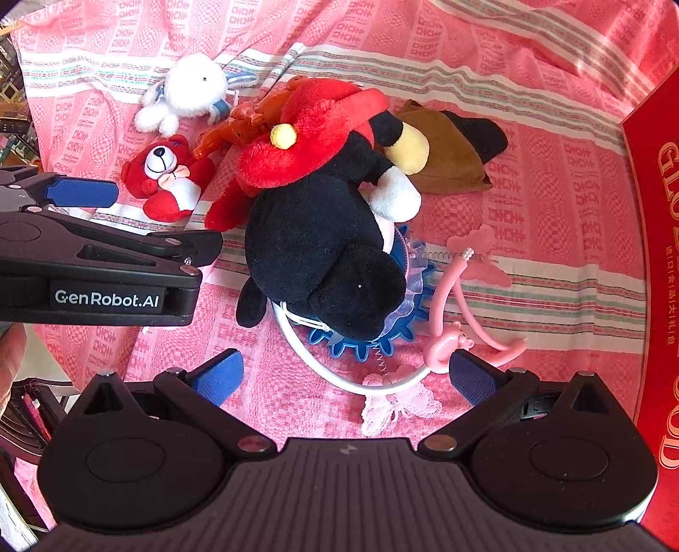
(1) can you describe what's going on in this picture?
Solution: a bunch of soft toys and hair-accessory-looking things are piled on a patterned cloth, with a big black plush with a red top in the middle. dark gripper parts with blue pads come in from the left and the bottom. there's also a red box along the right edge.
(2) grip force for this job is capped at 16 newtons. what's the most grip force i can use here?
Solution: you can use up to 16 newtons.
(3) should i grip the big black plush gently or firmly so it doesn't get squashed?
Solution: gently
(4) I'd like the distance from the camera to the pink slingshot-like toy near (441, 350). I need it in centimeters.
Solution: 22.9
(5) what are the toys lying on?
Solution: a pink patterned cloth with stripes
